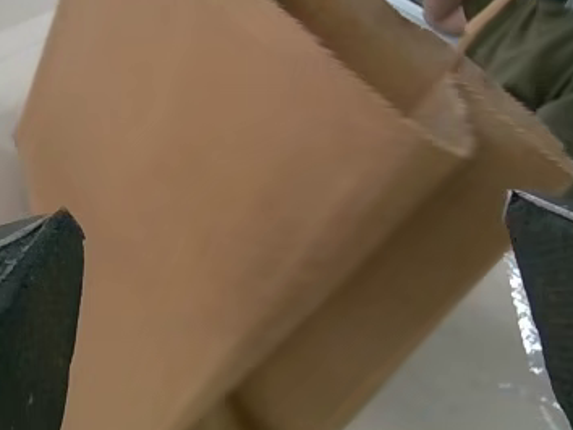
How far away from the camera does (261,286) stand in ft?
0.41

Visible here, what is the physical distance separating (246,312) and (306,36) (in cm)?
5.5

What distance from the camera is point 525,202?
0.10m

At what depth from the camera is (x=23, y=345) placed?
0.232ft

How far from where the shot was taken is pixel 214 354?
13.6cm

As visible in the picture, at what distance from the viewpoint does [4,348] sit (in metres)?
0.07

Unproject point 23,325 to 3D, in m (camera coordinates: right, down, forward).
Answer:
(-0.030, 0.013, 0.071)

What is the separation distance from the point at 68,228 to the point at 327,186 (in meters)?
0.05

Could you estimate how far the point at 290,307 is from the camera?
12.6cm

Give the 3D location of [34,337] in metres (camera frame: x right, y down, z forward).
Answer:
(-0.030, 0.015, 0.075)

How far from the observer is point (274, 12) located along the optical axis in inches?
4.96

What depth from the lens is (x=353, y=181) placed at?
11.1 cm

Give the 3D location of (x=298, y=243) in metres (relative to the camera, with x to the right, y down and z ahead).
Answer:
(0.002, 0.005, 0.119)

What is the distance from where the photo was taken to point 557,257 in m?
0.09
